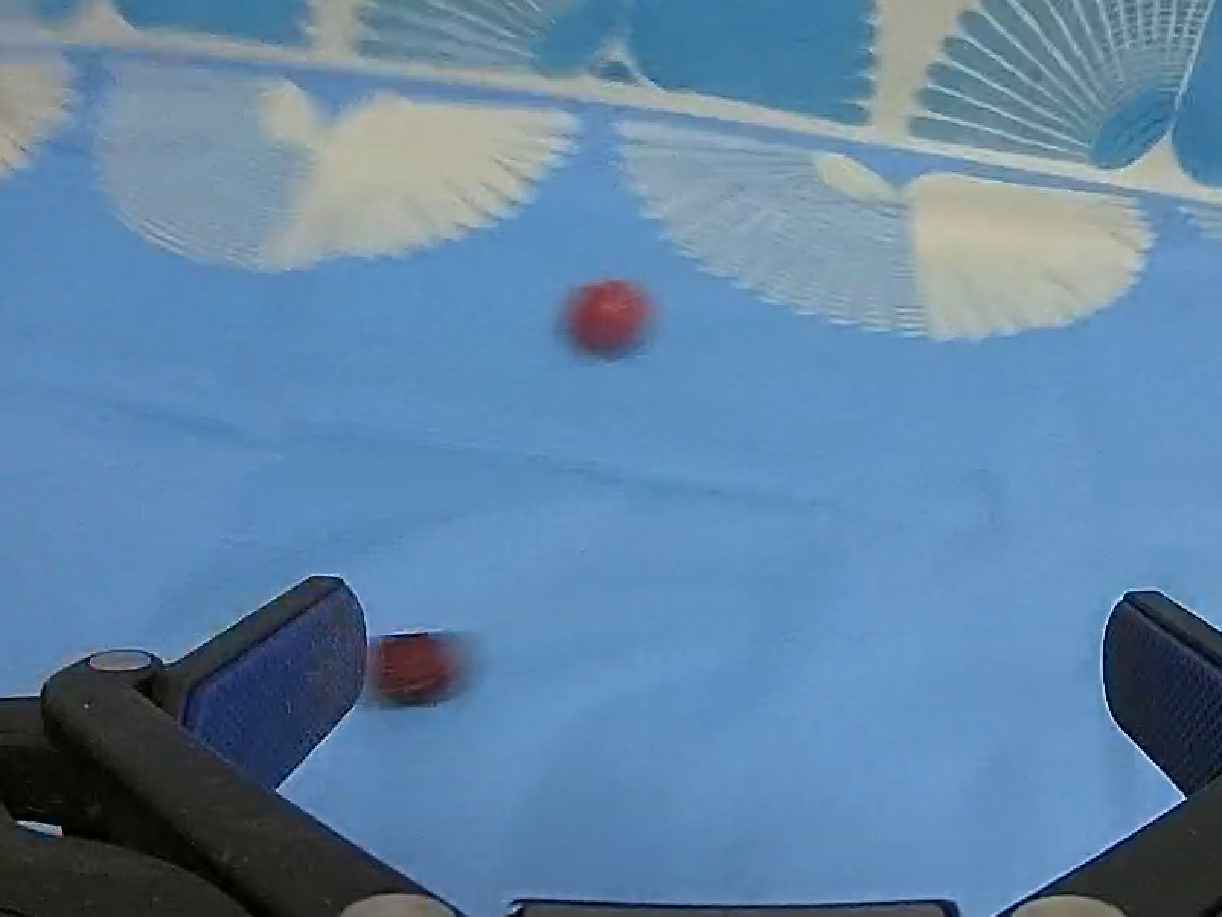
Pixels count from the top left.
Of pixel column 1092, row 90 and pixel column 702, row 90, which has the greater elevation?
pixel column 1092, row 90

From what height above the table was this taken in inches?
10.9

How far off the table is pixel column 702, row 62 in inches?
1.5

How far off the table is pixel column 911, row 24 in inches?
2.7

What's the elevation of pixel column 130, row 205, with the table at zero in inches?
0.0

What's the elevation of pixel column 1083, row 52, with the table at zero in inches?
2.6

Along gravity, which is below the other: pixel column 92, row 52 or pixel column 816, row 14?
pixel column 92, row 52

